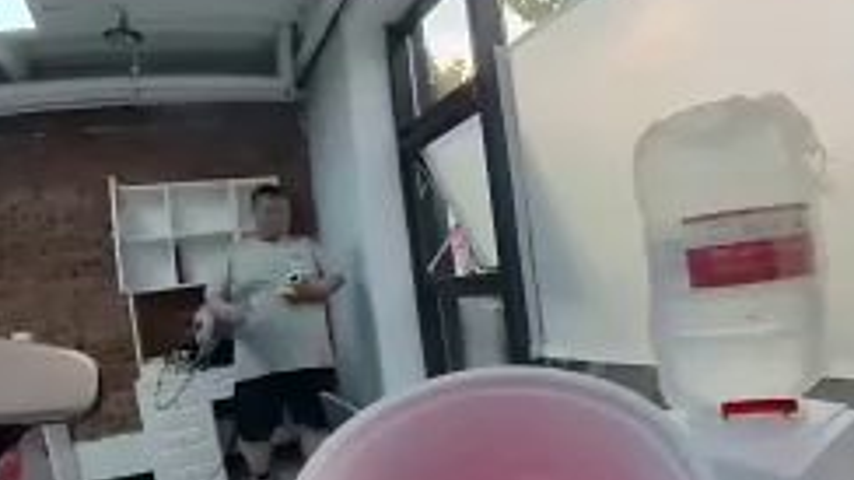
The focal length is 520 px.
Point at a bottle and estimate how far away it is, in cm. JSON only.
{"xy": [722, 173], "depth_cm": 65.3}
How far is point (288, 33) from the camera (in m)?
3.276
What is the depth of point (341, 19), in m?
2.821
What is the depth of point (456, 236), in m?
2.758
